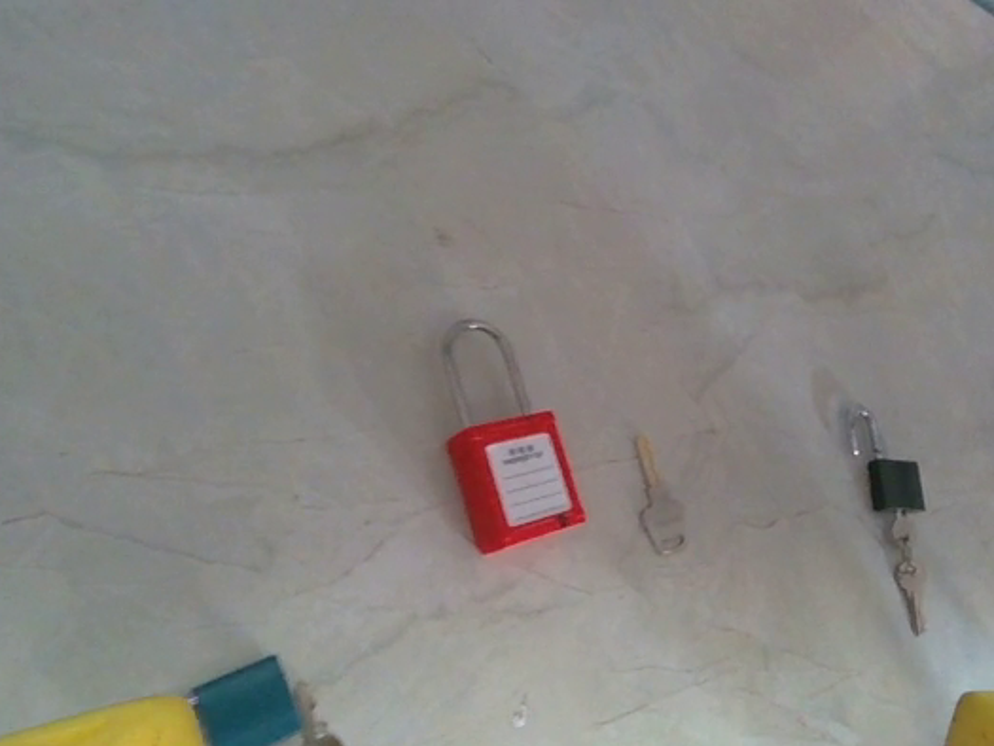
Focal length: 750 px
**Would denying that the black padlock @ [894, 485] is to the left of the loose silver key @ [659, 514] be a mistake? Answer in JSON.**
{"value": "no"}

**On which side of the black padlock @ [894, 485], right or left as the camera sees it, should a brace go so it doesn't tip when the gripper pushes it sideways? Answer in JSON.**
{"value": "right"}

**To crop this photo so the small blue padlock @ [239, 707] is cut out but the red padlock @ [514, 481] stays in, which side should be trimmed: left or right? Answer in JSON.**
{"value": "left"}

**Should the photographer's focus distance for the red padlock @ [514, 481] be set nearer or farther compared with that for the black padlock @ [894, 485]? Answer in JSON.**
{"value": "nearer"}

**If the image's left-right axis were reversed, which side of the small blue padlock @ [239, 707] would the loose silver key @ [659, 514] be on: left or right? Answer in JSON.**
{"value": "left"}

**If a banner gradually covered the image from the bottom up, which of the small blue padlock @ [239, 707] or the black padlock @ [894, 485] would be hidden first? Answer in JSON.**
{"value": "the small blue padlock"}

